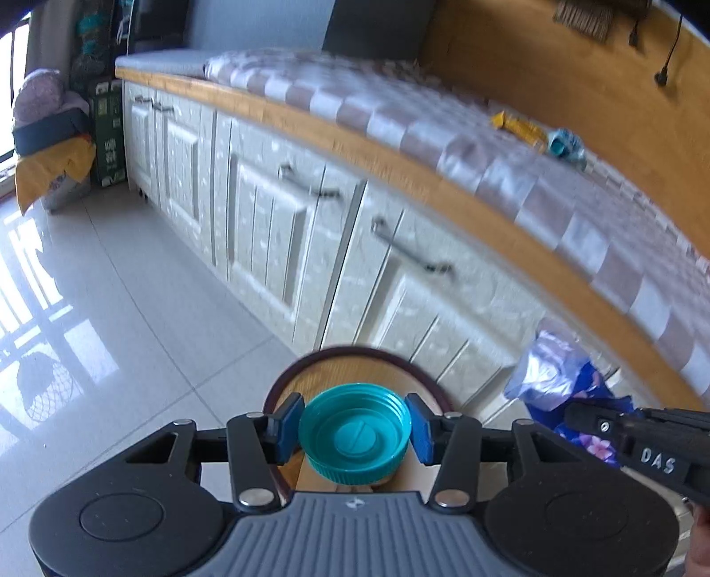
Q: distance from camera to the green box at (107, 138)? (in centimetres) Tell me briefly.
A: Around 83.7 cm.
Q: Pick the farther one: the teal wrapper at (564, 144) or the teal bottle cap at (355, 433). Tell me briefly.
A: The teal wrapper is more distant.
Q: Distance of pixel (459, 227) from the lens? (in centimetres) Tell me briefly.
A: Close to 28.3 cm.
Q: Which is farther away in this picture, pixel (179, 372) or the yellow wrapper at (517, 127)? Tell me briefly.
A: Pixel (179, 372) is further away.
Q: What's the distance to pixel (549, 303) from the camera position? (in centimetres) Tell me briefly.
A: Pixel (549, 303) sits about 27.3 cm away.
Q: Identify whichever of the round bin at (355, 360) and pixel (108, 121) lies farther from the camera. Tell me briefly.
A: Pixel (108, 121) is farther.
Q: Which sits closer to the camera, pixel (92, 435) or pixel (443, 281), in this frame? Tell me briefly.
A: The nearer one is pixel (443, 281).
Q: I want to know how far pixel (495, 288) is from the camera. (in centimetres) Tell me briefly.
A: 31.8 cm.
